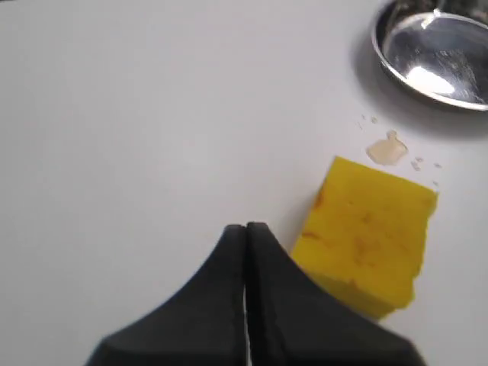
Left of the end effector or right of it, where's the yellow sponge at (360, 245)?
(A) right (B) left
(A)
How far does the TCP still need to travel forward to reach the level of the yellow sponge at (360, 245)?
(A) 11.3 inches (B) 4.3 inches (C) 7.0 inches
(C)
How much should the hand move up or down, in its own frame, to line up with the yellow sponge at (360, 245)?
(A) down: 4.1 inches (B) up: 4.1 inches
(A)
